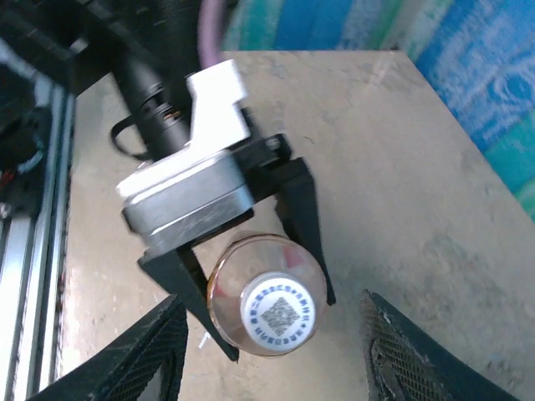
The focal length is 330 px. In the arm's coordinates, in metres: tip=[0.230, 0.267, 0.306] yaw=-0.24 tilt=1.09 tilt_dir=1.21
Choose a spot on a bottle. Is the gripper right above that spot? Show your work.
Bottle: pixel (266, 283)
Going straight down, the gripper lands at: (252, 337)
Gap right in the image ≈ 0.003 m
Gap up in the image ≈ 0.019 m
Image right, in the arm's axes = (cos(yaw), sin(yaw)) = (cos(-0.24), sin(-0.24)) = (0.971, -0.238)
Image up, in the arm's axes = (-sin(yaw), cos(yaw)) = (0.238, 0.971)
Move = gap right × image right + gap up × image up = 0.003 × (0.971, -0.238) + 0.019 × (0.238, 0.971) = (0.007, 0.018) m
New position = tip + move = (0.230, 0.267) + (0.007, 0.018) = (0.237, 0.285) m
Length of the move = √(0.007² + 0.018²) = 0.019 m
Lined up (within 0.02 m)? 0.019 < 0.02, so yes
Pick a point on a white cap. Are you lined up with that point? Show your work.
White cap: pixel (277, 309)
Going straight down, the gripper lands at: (252, 337)
Gap right in the image ≈ 0.009 m
Gap up in the image ≈ 0.010 m
Image right, in the arm's axes = (cos(yaw), sin(yaw)) = (cos(-0.24), sin(-0.24)) = (0.971, -0.238)
Image up, in the arm's axes = (-sin(yaw), cos(yaw)) = (0.238, 0.971)
Move = gap right × image right + gap up × image up = 0.009 × (0.971, -0.238) + 0.010 × (0.238, 0.971) = (0.011, 0.008) m
New position = tip + move = (0.230, 0.267) + (0.011, 0.008) = (0.241, 0.275) m
Length of the move = √(0.011² + 0.008²) = 0.014 m
Lined up (within 0.02 m)? 0.014 < 0.02, so yes
